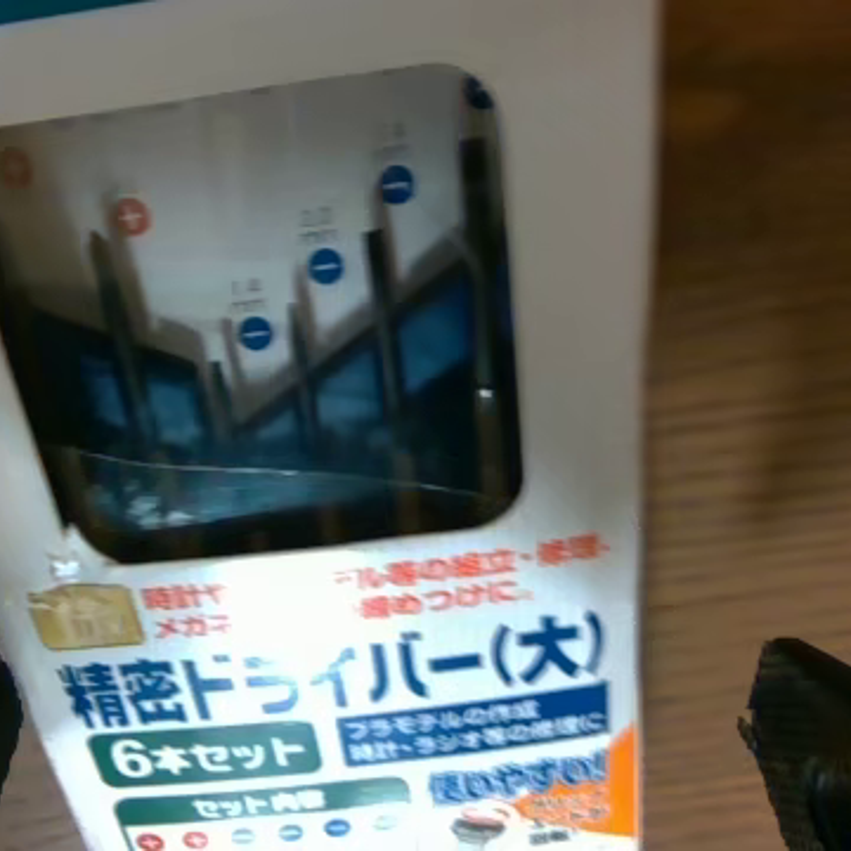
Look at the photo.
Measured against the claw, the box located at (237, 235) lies left.
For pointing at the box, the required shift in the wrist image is up.
